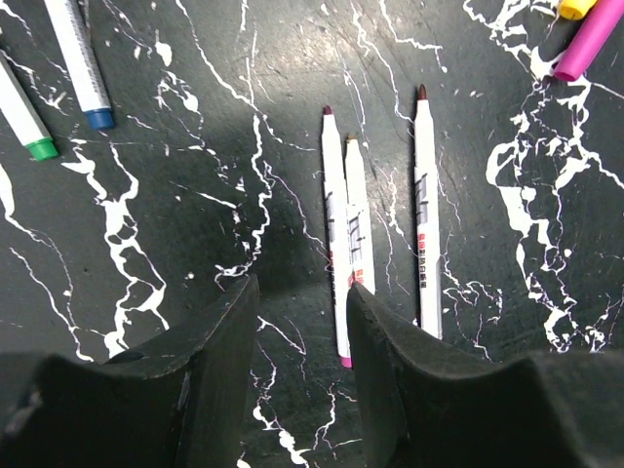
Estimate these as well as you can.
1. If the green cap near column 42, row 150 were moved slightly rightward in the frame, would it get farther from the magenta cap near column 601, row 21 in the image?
No.
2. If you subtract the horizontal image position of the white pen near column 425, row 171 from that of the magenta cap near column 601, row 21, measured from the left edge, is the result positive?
Yes.
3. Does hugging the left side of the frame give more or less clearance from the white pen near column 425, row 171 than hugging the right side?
More.
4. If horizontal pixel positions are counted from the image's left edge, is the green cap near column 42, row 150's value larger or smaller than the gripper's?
Smaller.
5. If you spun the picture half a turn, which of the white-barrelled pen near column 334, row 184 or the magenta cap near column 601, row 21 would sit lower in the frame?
The magenta cap.
